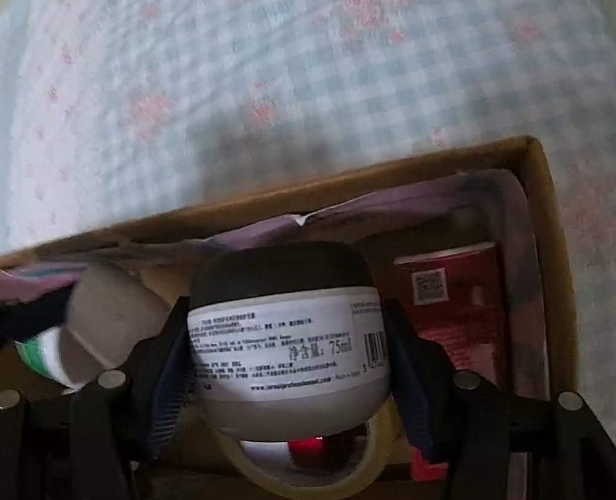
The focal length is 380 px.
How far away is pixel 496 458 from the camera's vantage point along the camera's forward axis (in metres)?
0.056

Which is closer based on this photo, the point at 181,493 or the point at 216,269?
the point at 216,269

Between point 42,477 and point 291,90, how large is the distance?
0.207m

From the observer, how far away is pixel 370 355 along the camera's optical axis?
0.089 meters

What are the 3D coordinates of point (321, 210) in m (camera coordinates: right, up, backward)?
(0.004, 0.011, -0.101)

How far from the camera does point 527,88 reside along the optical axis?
15.5 centimetres

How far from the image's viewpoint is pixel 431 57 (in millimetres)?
170

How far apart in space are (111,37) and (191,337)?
29.2 centimetres

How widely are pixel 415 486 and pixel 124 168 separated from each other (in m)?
0.274

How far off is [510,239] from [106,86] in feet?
0.977

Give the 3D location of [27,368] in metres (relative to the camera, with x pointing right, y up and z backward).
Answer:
(-0.201, -0.093, -0.204)

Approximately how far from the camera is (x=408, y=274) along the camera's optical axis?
141 mm

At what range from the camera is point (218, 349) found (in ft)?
0.279

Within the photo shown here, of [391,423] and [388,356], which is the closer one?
[388,356]

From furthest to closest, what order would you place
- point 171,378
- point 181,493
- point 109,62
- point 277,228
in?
point 109,62 > point 181,493 > point 277,228 > point 171,378

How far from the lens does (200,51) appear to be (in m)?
0.218

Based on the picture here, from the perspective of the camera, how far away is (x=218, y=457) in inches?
8.42

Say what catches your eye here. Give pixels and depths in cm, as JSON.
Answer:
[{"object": "tape roll", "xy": [304, 469], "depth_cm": 15.7}, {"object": "grey jar", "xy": [286, 344], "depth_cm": 8.1}, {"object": "cardboard box", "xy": [550, 235], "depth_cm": 7.5}]
